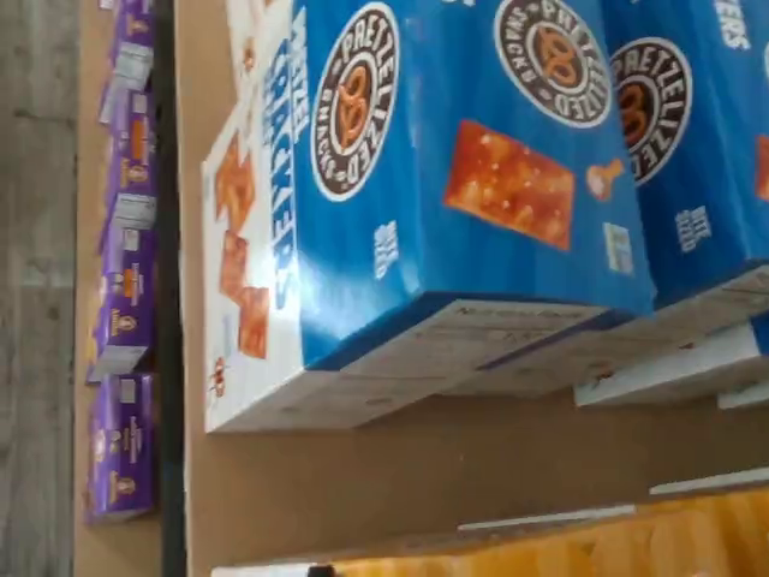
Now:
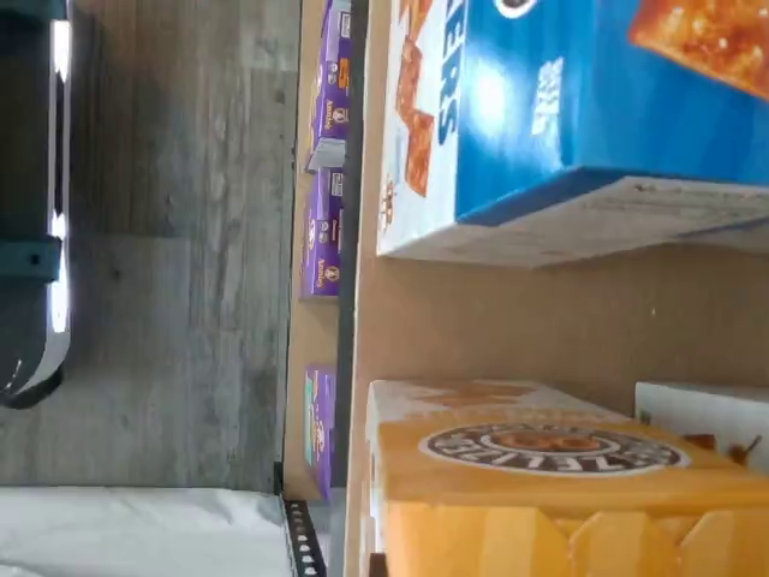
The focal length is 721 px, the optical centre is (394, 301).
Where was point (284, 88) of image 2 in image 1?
[58, 303]
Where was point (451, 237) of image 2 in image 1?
[295, 390]
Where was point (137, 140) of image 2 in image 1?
out of view
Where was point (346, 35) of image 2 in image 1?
[131, 248]
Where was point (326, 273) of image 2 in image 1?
[119, 486]
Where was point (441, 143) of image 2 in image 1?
[280, 308]
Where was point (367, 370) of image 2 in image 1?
[202, 559]
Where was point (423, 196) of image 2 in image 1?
[262, 358]
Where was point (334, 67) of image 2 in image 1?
[119, 278]
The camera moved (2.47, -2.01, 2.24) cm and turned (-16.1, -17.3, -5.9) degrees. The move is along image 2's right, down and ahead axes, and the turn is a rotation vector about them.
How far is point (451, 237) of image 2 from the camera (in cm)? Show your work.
Same point in image 1: (295, 390)
Lens distortion: small
With the camera's turn undone = (295, 390) rotated by (16.1, 17.3, 5.9) degrees = (518, 185)
Disparity in x = 518 - 451 = 67 px
Pixels from centre = 518 - 394 = 124 px
Depth = (focal length × move right - pixels from centre × move ahead) / disparity = (721 × 2.47 - 124 × 2.24) / 67 = (1780.87 - 277.76) / 67 = 1503.11 / 67 = 22.4 cm
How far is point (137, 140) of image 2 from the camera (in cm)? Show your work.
Same point in image 1: out of view, so can't triangulate
Estimated depth ≈ 100.6 cm
